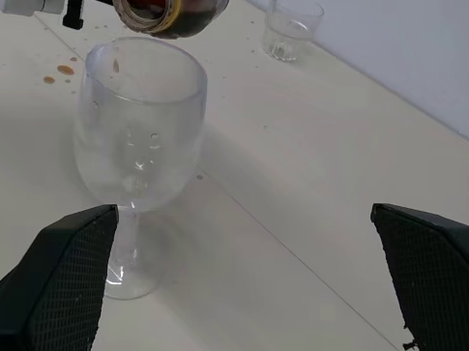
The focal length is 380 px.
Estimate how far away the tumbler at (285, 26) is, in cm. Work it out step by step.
True size ≈ 7.6 cm
Edge pixels: (265, 20), (313, 34)
Size in pixels = √((313 - 265)² + (34 - 20)²) = 50 px
Depth = focal length · true size / size in pixels = 380 · 7.6 / 50 = 57.8 cm
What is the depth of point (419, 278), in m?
0.082
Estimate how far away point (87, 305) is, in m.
0.080
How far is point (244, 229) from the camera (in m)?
0.357
